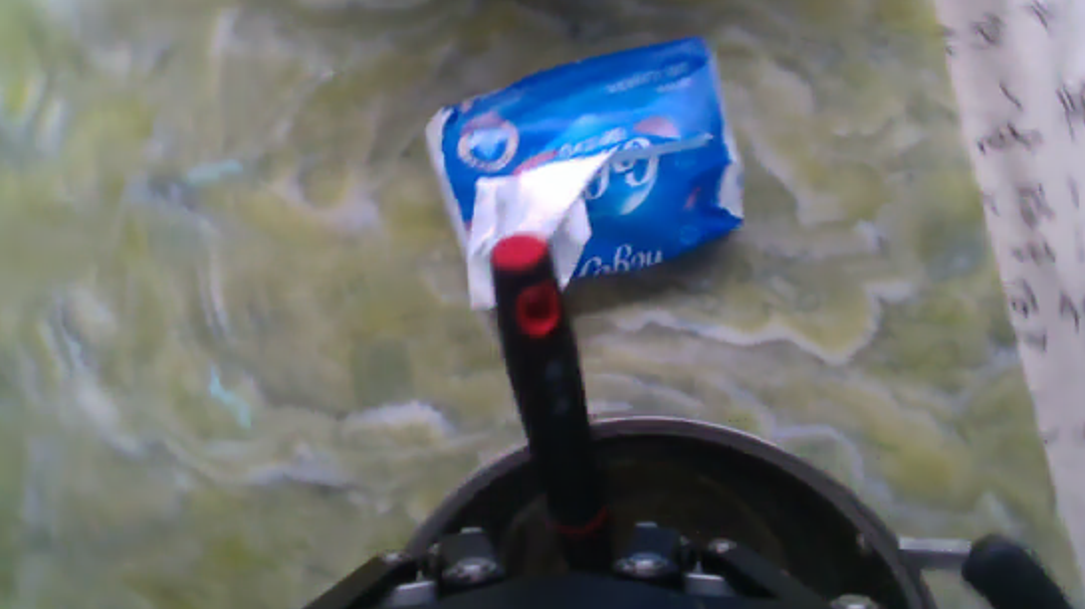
would the blue-and-white tissue pack be more than 30cm across
1) No
2) Yes
-> 1
Let me know the depth of the blue-and-white tissue pack.
1) 30.7cm
2) 43.6cm
3) 61.9cm
-> 2
